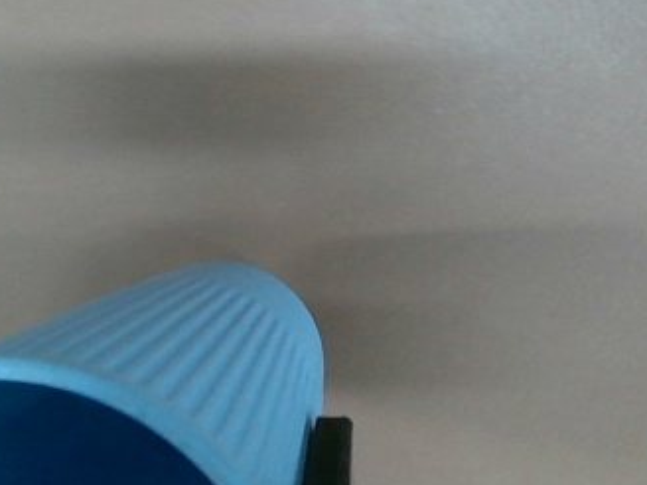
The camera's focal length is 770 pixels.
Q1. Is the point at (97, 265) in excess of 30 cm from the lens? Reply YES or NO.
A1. NO.

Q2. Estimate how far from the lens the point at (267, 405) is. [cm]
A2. 14.1

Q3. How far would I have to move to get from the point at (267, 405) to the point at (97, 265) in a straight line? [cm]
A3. 13.6

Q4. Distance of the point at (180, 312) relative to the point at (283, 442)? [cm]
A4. 3.7

